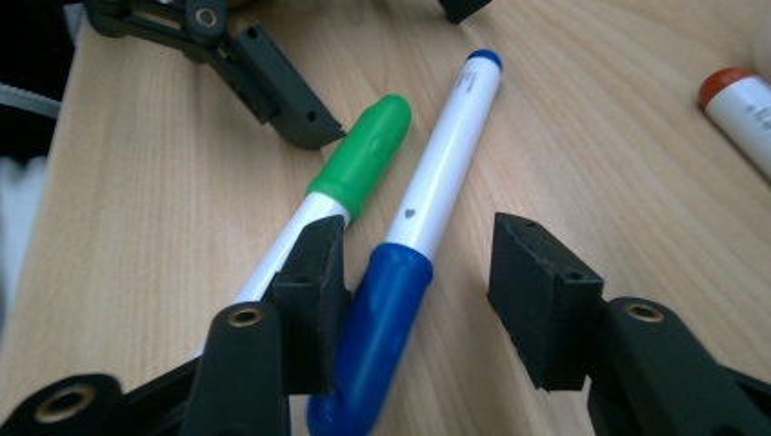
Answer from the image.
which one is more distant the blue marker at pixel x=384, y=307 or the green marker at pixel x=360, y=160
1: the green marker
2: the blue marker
1: the green marker
